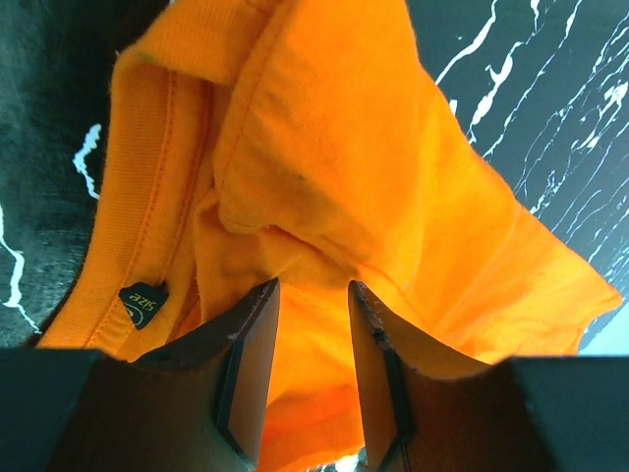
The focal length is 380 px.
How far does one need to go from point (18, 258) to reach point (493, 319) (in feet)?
1.02

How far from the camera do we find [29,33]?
7.7 cm

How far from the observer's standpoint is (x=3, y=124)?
82mm

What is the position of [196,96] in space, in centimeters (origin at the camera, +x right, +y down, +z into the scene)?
(-3.2, -3.8, 10.2)

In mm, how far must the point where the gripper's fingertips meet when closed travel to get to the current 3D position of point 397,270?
49

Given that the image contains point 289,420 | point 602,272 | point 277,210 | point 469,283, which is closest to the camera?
point 277,210

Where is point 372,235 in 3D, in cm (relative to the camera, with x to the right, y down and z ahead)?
(2.2, -0.2, 15.0)

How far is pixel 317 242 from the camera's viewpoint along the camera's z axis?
14.1 cm

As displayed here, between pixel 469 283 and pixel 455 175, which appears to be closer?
pixel 455 175

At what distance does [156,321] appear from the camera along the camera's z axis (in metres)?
0.13

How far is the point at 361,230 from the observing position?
0.14 m

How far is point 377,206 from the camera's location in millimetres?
145

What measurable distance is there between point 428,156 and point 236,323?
0.11 m

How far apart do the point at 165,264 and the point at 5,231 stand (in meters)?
0.04

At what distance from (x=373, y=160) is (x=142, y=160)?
2.91 inches

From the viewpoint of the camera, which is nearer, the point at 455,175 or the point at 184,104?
the point at 184,104

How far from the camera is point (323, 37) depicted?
3.99 inches

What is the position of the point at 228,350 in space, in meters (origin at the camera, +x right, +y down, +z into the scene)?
(-0.018, 0.023, 0.078)

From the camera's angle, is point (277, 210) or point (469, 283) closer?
point (277, 210)

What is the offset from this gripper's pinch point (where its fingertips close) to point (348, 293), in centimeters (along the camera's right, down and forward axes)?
(1.5, 0.2, 0.4)

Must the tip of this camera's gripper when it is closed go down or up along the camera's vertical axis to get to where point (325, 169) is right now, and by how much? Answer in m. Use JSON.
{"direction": "up", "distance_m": 0.041}

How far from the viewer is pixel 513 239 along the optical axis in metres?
0.24

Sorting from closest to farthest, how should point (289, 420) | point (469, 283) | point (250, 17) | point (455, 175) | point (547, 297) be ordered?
1. point (250, 17)
2. point (455, 175)
3. point (289, 420)
4. point (469, 283)
5. point (547, 297)

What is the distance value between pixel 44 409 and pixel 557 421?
1.62 inches

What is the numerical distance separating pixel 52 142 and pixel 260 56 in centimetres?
5.4

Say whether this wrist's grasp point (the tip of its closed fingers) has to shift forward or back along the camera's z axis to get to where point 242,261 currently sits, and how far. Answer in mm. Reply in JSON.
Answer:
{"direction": "back", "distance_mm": 19}

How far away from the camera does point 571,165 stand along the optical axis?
0.24 metres
